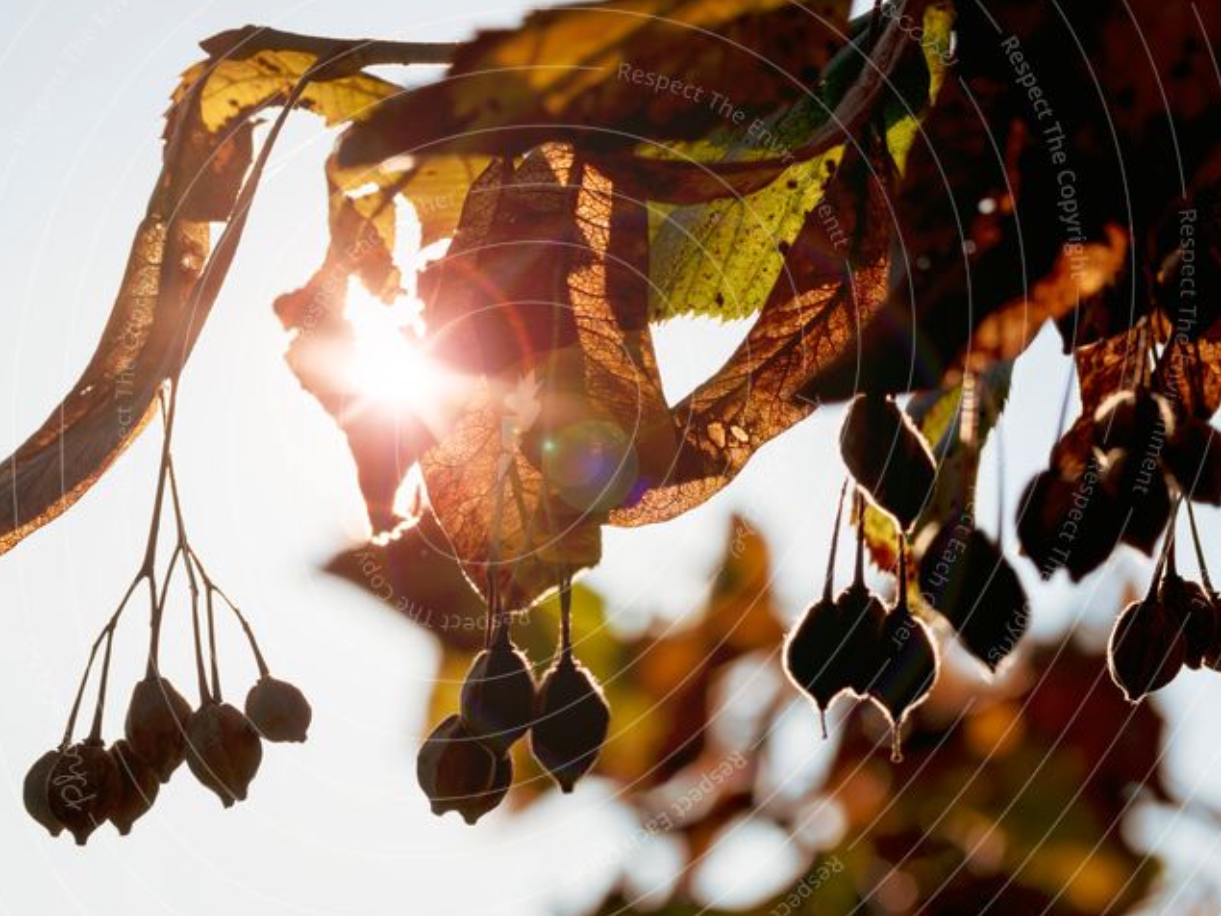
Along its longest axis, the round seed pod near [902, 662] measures twenty millimetres.
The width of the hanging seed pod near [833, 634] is eight millimetres.
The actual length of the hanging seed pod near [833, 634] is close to twenty-five millimetres.
